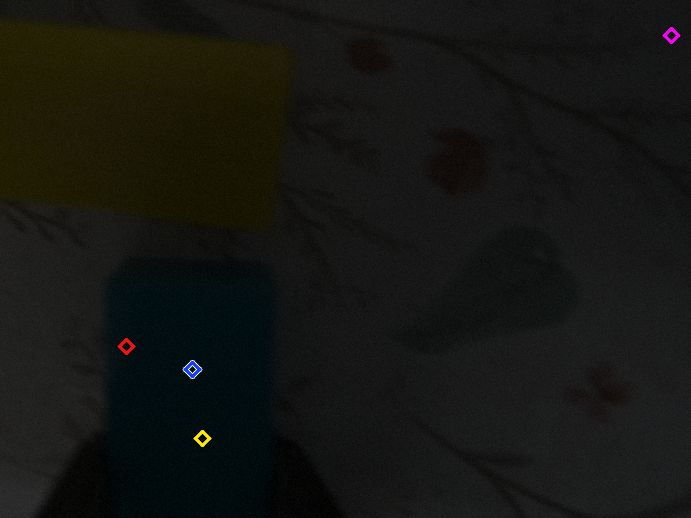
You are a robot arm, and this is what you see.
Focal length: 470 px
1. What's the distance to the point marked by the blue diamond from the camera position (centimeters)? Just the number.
7.8
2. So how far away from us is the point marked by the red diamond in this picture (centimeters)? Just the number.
7.5
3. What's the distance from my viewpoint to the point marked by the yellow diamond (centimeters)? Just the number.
8.1
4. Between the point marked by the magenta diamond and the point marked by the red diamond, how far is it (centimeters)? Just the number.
10.6
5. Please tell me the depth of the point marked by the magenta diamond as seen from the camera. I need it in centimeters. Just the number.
9.9
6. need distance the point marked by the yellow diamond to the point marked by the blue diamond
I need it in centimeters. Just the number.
1.2
